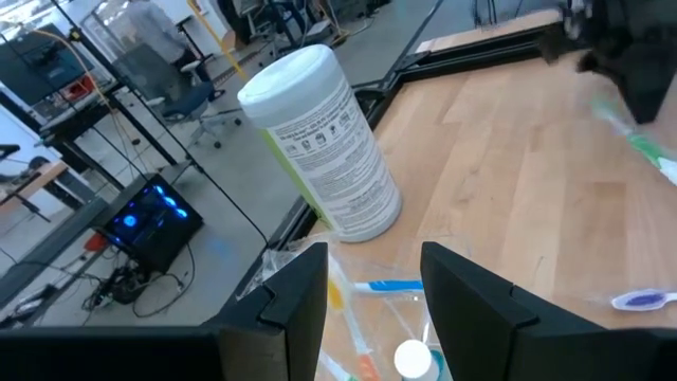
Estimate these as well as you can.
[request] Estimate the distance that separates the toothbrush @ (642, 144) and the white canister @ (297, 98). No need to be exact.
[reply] About 35 centimeters.
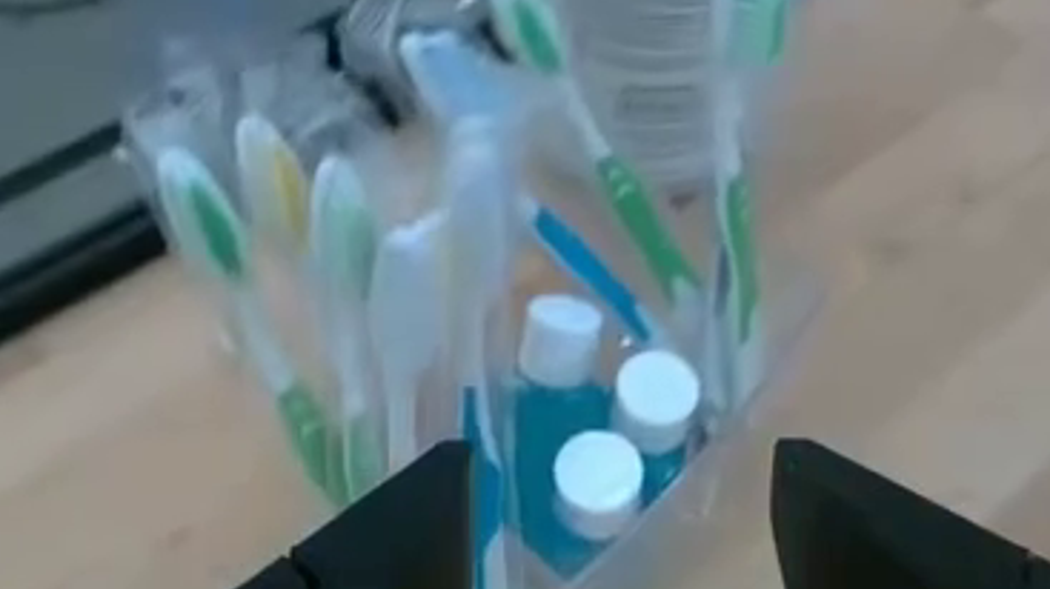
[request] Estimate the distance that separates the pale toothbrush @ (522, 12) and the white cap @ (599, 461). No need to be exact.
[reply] About 11 centimeters.
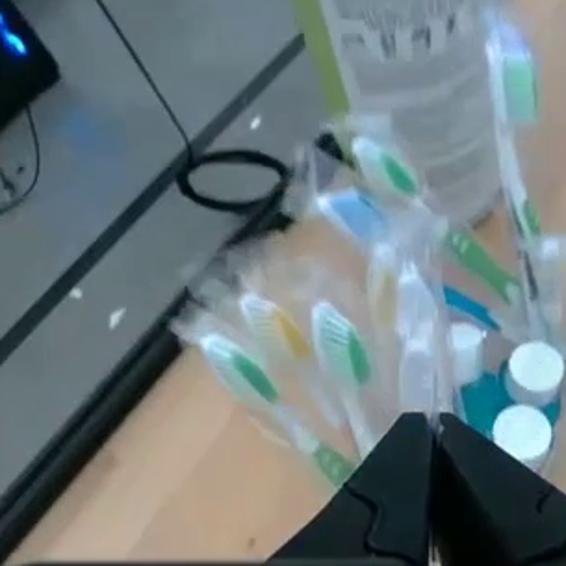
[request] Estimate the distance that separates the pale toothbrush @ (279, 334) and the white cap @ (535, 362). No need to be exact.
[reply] About 11 centimeters.
